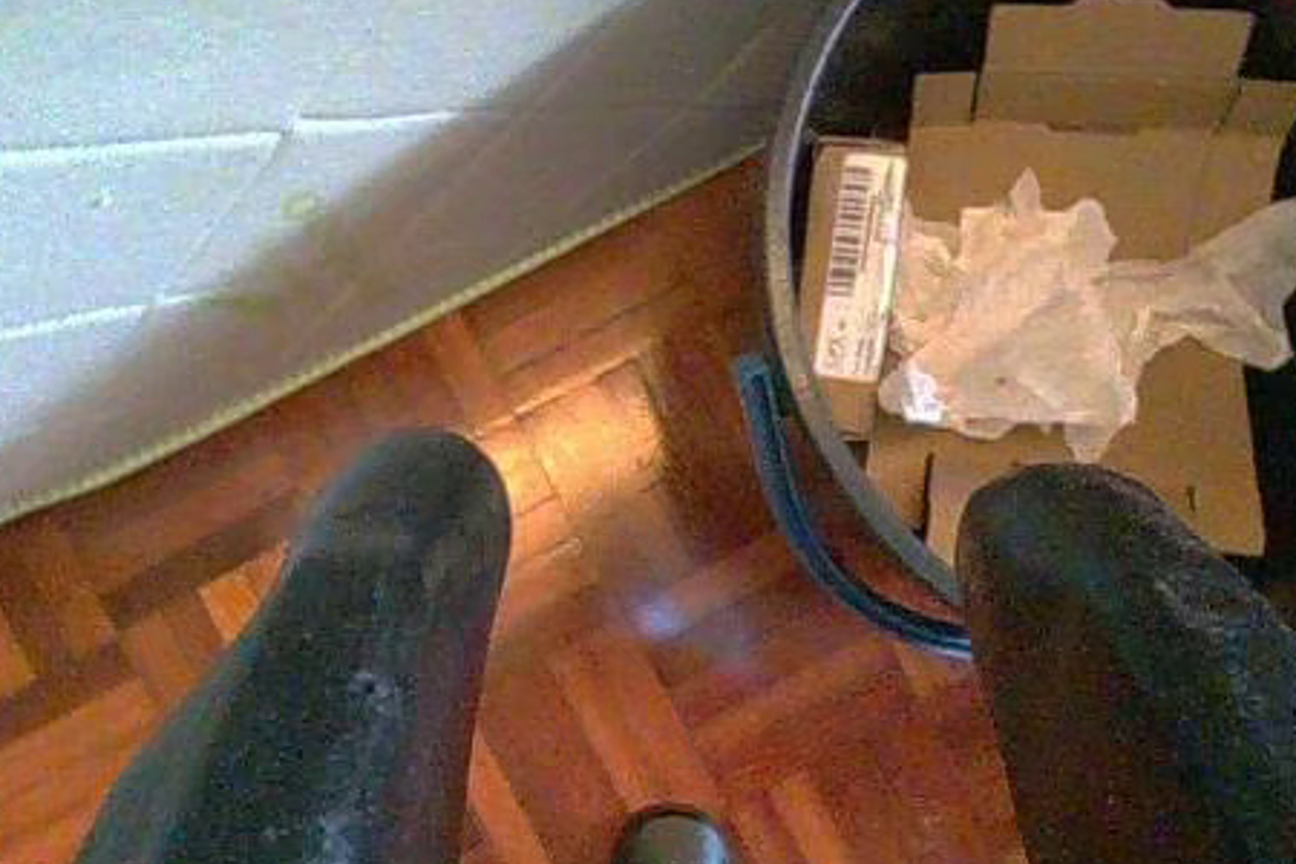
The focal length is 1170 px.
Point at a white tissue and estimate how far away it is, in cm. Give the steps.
Position in the image: (1023, 326)
Opposite edges: (896, 300), (1286, 337)
Size in the image = √((1286 − 896)² + (337 − 300)²) = 392 px
Physical size ≈ 17.0 cm
Distance from the camera = focal length × physical size ÷ size in the image = 1170 × 17.0 ÷ 392 = 50.7 cm
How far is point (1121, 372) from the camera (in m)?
0.514
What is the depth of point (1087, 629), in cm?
7.9
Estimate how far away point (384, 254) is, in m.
0.509
